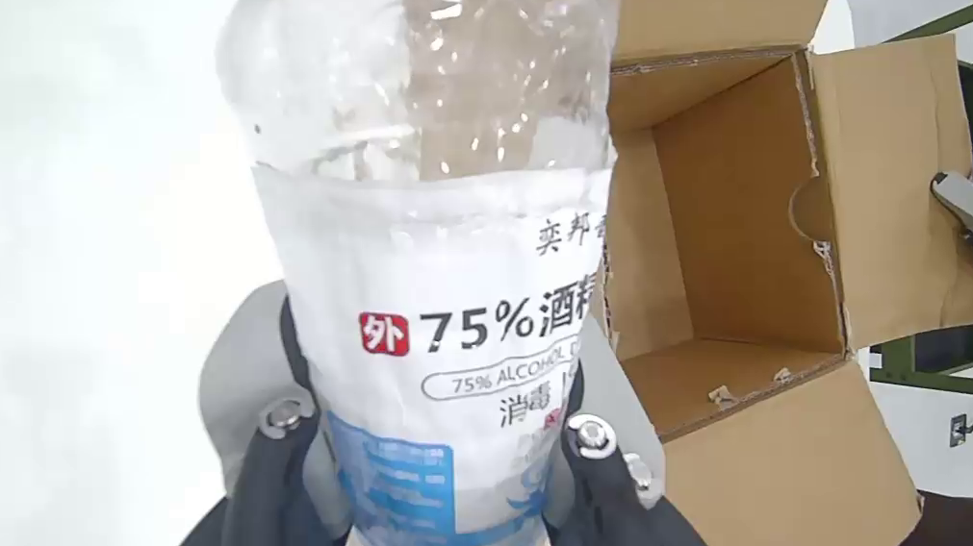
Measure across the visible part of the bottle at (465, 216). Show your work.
Actual size ≈ 5.6 cm
Edges: (264, 215), (604, 217)
Size in the image = √((604 − 264)² + (217 − 215)²) = 340 px
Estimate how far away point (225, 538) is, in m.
0.073
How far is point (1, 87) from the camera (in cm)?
31.1
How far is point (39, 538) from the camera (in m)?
0.325
